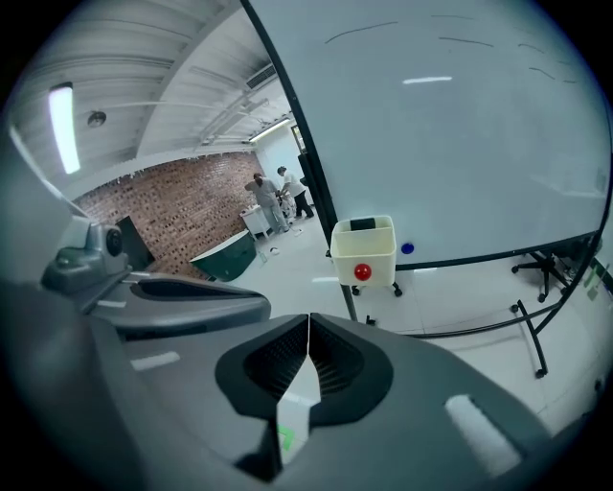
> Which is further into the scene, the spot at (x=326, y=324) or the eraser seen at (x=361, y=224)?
Looks like the eraser seen at (x=361, y=224).
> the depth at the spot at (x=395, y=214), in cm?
It's 27.0 cm away.
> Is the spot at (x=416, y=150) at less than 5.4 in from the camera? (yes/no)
no
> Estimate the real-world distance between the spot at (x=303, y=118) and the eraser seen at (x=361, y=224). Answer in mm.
They're about 249 mm apart.
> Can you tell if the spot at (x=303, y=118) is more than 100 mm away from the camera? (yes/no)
yes
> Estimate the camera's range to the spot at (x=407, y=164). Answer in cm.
Roughly 21.4 cm from the viewpoint.
